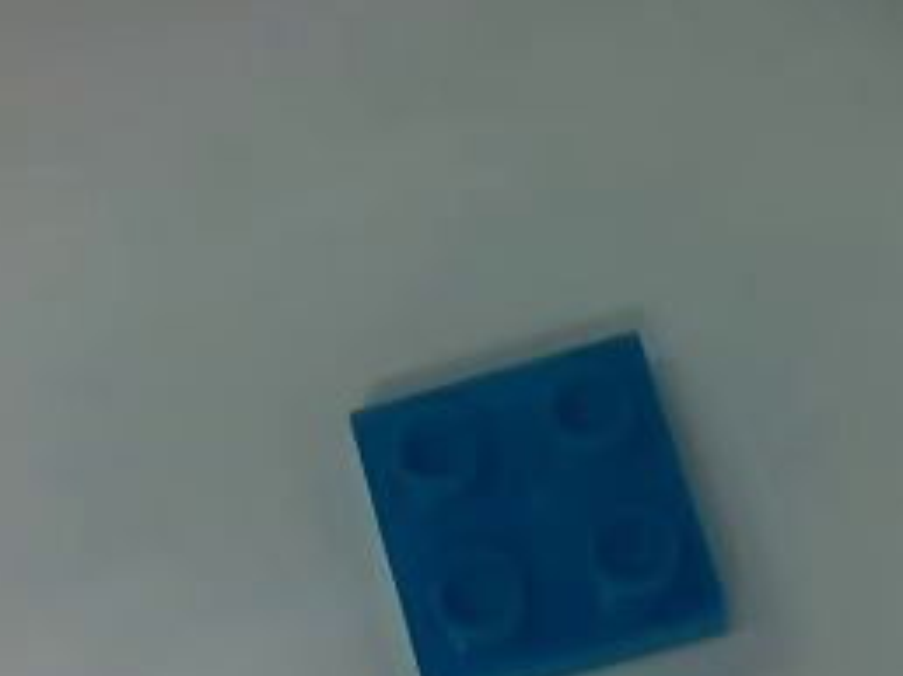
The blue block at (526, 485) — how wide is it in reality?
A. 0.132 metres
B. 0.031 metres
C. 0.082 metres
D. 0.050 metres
B.
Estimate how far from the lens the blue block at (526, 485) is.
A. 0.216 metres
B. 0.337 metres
A.
